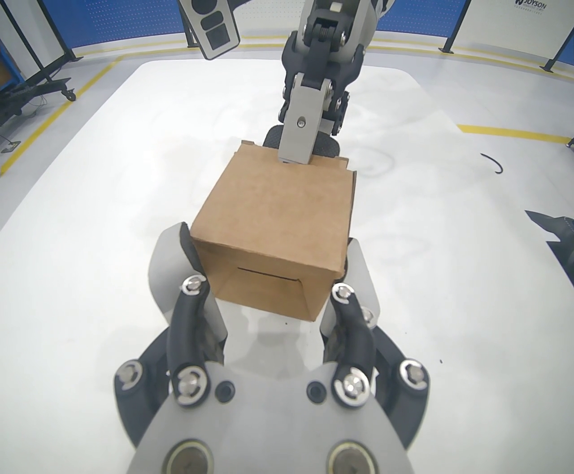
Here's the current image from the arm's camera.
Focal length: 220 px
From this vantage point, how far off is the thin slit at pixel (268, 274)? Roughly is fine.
About 12 cm

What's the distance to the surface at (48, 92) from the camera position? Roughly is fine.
About 162 cm

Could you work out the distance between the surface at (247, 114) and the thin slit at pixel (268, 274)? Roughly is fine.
About 30 cm

